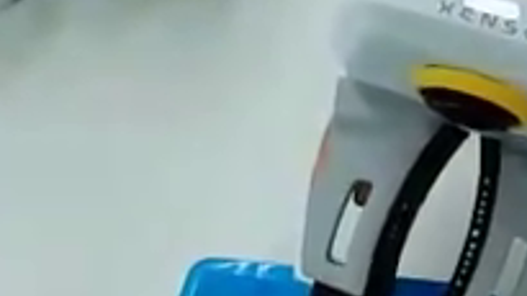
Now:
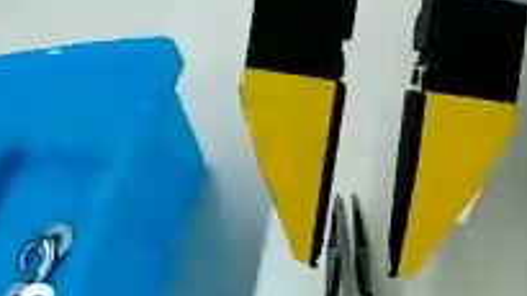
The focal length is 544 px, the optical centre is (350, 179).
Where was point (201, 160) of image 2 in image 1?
out of view
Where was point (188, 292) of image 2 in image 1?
out of view
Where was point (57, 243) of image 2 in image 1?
out of view
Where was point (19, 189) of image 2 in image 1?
out of view
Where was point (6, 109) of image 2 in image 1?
out of view
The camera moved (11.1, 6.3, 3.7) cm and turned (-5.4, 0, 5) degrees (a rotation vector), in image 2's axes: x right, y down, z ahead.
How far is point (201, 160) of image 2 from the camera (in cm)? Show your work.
In image 1: out of view, so can't triangulate
Estimated depth ≈ 19.5 cm
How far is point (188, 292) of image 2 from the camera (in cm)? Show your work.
In image 1: out of view, so can't triangulate
Estimated depth ≈ 16.7 cm
